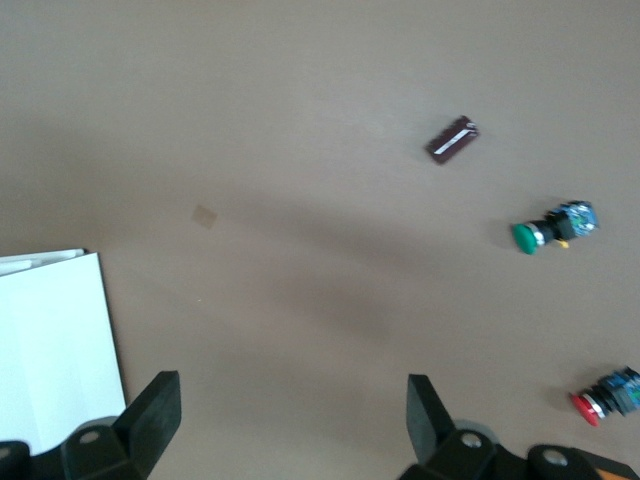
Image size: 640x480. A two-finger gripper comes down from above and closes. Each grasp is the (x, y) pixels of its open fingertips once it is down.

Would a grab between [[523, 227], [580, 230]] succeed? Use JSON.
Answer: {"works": false, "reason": "too_narrow"}

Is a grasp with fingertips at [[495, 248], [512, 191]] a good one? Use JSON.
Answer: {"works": false, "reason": "misses"}

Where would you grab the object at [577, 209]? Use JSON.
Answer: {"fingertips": [[542, 204], [560, 252]]}

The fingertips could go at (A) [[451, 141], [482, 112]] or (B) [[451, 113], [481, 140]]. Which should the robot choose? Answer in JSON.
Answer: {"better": "B", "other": "finger_hits_object"}

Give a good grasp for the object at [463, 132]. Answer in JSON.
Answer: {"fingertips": [[436, 124], [463, 158]]}

